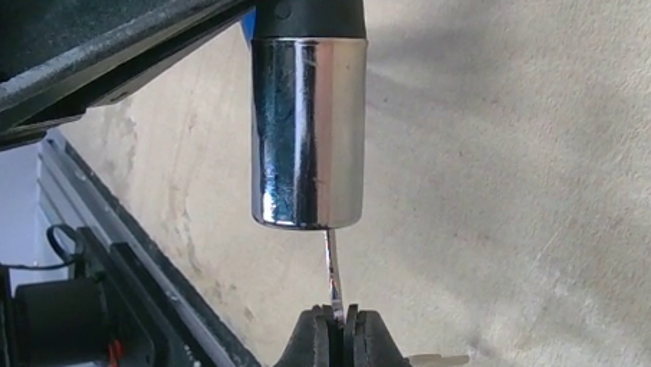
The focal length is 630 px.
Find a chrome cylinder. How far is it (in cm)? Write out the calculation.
Pixel: (309, 71)
Edge pixels: (308, 39), (308, 229)
Apparent size = 229 − 39 = 190 px
Actual size ≈ 3.8 cm
Distance from the camera = focal length × actual size ÷ apparent size = 630 × 3.8 ÷ 190 = 12.6 cm
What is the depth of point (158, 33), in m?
0.115
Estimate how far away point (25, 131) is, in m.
0.143
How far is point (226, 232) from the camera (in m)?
0.325
